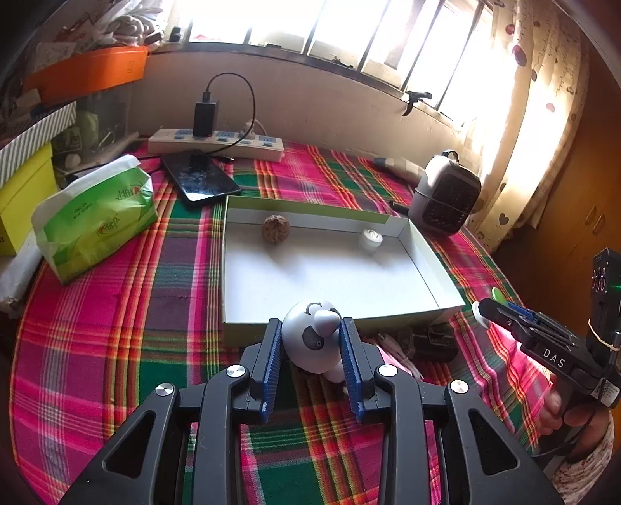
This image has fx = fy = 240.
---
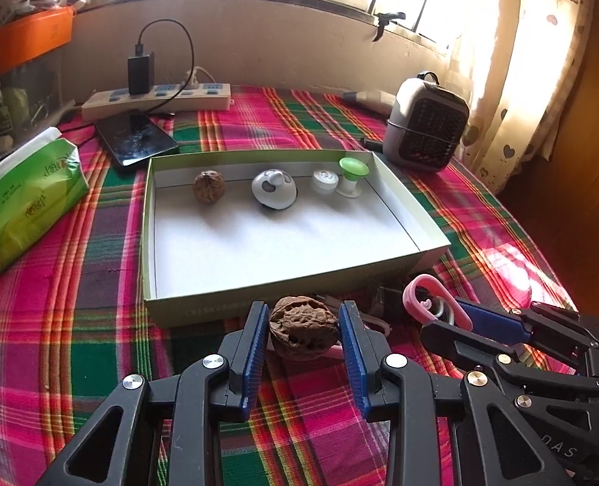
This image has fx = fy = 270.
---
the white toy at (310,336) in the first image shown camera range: 11.1 cm
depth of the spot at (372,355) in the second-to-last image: 8.7 cm
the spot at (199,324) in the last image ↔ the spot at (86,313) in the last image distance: 8.5 cm
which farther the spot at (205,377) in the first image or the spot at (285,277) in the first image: the spot at (285,277) in the first image
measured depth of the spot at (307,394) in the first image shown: 15.3 cm
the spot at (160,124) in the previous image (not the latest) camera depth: 40.1 cm
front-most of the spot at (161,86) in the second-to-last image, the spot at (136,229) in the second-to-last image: the spot at (136,229) in the second-to-last image
